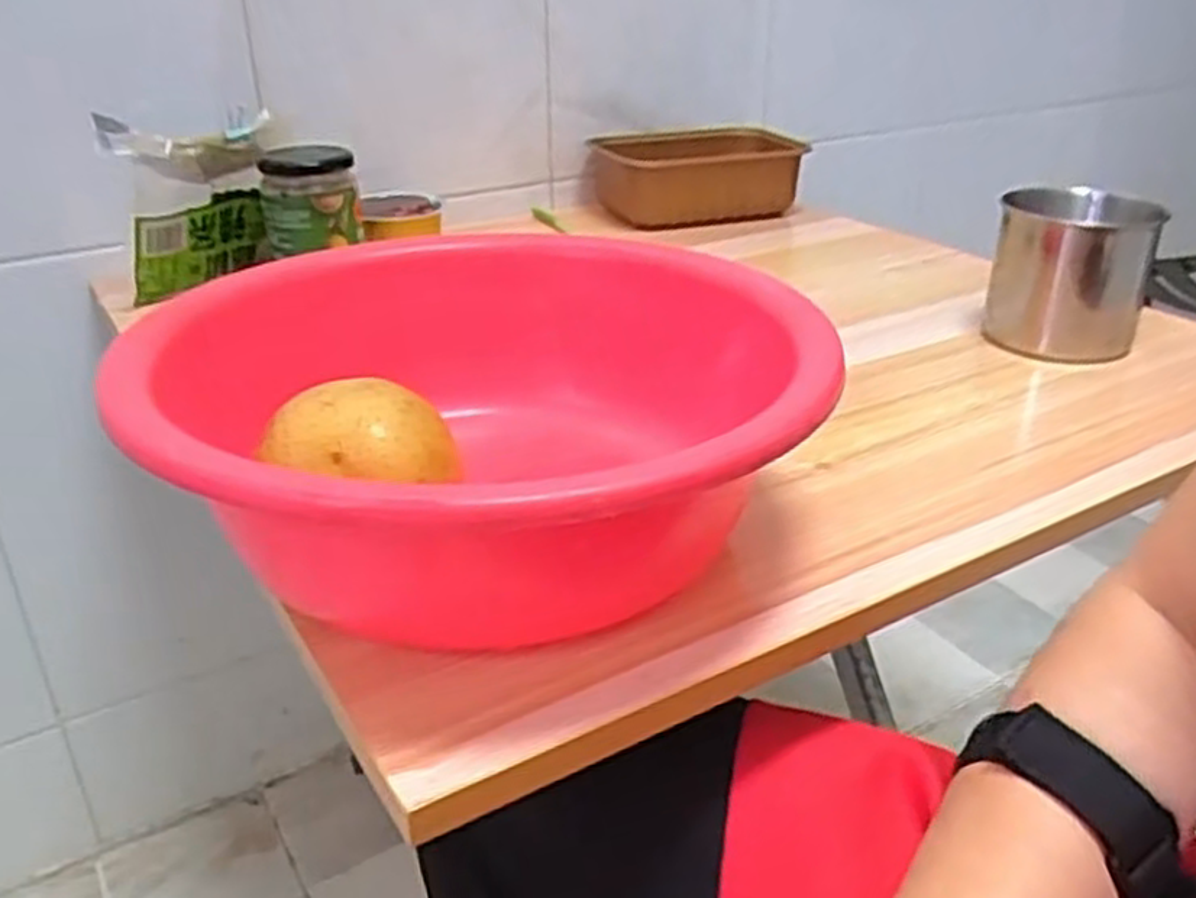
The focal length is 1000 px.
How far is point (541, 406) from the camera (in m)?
0.362
